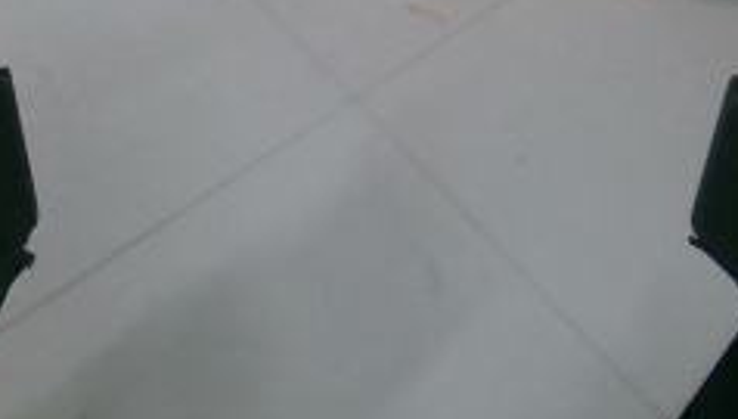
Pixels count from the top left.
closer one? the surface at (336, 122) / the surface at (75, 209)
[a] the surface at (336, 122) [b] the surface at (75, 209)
[b] the surface at (75, 209)
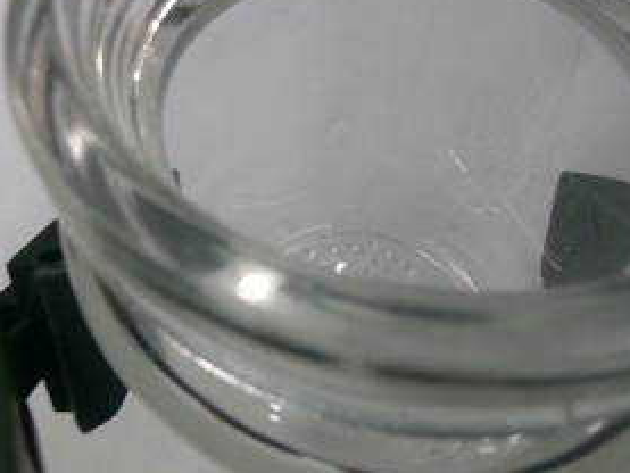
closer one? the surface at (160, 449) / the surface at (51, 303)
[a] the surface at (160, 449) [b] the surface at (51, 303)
[b] the surface at (51, 303)
